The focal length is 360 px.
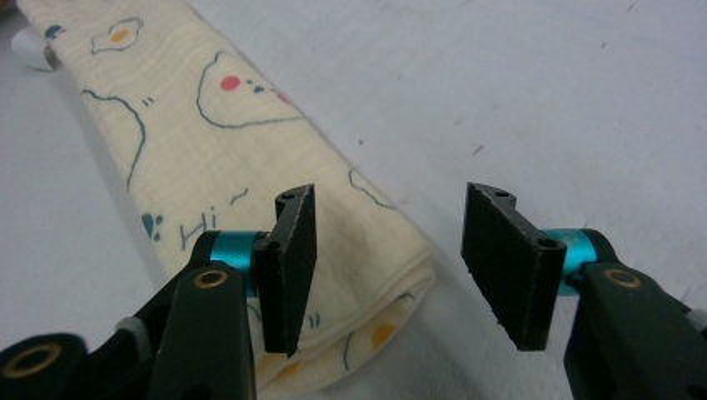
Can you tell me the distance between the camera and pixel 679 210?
0.10 metres

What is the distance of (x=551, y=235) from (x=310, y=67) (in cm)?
13.2

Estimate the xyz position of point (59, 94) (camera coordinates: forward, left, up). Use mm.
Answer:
(211, 173, 62)

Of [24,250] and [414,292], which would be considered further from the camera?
[24,250]

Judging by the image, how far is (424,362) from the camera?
102 millimetres

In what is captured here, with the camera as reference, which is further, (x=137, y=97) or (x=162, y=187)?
(x=137, y=97)

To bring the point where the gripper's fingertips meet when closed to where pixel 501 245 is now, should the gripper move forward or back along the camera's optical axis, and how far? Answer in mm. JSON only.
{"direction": "back", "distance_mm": 36}

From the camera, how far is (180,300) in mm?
60

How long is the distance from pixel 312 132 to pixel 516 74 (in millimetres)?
82

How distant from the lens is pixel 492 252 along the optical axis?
7.9 centimetres

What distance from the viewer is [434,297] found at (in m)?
0.11

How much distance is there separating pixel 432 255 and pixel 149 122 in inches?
5.38

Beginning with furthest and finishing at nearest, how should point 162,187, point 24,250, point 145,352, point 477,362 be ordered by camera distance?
point 24,250
point 162,187
point 477,362
point 145,352

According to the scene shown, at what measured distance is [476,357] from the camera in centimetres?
10.0

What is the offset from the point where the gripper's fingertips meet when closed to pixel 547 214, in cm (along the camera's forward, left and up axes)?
(0.0, -5.2, 0.2)

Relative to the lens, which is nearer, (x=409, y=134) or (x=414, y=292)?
(x=414, y=292)

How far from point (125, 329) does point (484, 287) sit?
7.2 cm

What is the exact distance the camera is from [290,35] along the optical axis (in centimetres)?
18.4

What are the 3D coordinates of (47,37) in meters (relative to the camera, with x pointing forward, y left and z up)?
(0.204, 0.173, 0.092)

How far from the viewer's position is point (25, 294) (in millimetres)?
149

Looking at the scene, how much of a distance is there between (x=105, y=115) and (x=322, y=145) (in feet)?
0.38

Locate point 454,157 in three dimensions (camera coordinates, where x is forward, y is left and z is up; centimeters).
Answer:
(13.0, -3.6, 1.5)

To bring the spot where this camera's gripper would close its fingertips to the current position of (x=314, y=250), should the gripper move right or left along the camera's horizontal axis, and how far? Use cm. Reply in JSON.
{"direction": "left", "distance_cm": 1.9}

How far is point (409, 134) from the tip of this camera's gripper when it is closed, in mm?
43

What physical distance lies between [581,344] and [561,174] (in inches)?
2.75

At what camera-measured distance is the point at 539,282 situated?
0.212 feet

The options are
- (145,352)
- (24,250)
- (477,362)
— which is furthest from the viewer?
(24,250)
